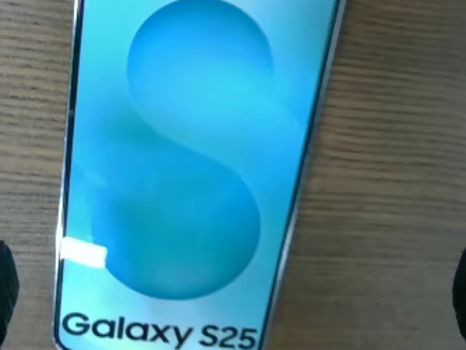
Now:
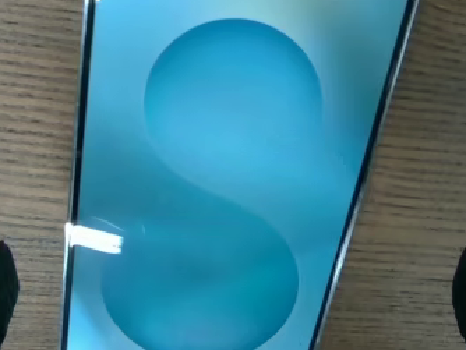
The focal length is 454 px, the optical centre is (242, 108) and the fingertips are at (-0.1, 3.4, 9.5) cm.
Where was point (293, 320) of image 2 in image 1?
[257, 260]
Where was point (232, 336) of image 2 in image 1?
[204, 276]
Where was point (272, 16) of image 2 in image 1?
out of view
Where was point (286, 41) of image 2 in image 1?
[244, 15]
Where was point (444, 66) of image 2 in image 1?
[376, 38]
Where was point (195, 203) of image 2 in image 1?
[172, 157]
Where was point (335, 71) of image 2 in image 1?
[284, 41]
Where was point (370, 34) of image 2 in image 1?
[311, 9]
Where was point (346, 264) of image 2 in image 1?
[301, 212]
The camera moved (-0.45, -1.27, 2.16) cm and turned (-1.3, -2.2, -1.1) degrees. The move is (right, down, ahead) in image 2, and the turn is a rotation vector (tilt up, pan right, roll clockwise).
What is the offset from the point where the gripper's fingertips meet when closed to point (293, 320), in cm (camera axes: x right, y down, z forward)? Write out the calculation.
Same point in image 1: (257, 260)
Lens distortion: small
With the camera's turn undone = (257, 260) rotated by (1.3, 2.2, 1.1) degrees = (271, 249)
Disparity in y = 249 − 320 = -71 px
Pixels from centre = 249 − 108 = 141 px
Depth = (focal length × move down − pixels from centre × move ahead) ÷ disparity = (454 × (-1.27) − 141 × 2.16) ÷ (-71) = (-576.58 − 304.56) ÷ (-71) = -881.14 ÷ (-71) = 12.4 cm
Right of the camera = (x − centre x) × depth ÷ focal length = (293 − 242) × 12.4 ÷ 454 = 1.4 cm
Down from the camera = (y − centre y) × depth ÷ focal length = (320 − 108) × 12.4 ÷ 454 = 5.8 cm
Offset = (right, down, depth) − fingertips = (1.4, 5.8, 12.4) − (-0.1, 3.4, 9.5) = (1.5, 2.4, 2.9) cm
Between the fingers? no
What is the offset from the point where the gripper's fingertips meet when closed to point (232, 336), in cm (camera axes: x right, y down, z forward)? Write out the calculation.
Same point in image 1: (204, 276)
Lens distortion: small
With the camera's turn undone = (204, 276) rotated by (1.3, 2.2, 1.1) degrees = (219, 263)
Disparity in y = 263 − 336 = -73 px
Pixels from centre = 263 − 108 = 155 px
Depth = (focal length × move down − pixels from centre × move ahead) ÷ disparity = (454 × (-1.27) − 155 × 2.16) ÷ (-73) = (-576.58 − 334.8) ÷ (-73) = -911.38 ÷ (-73) = 12.5 cm
Right of the camera = (x − centre x) × depth ÷ focal length = (232 − 242) × 12.5 ÷ 454 = -0.3 cm
Down from the camera = (y − centre y) × depth ÷ focal length = (336 − 108) × 12.5 ÷ 454 = 6.3 cm
Offset = (right, down, depth) − fingertips = (-0.3, 6.3, 12.5) − (-0.1, 3.4, 9.5) = (-0.2, 2.9, 3.0) cm
Between the fingers? no
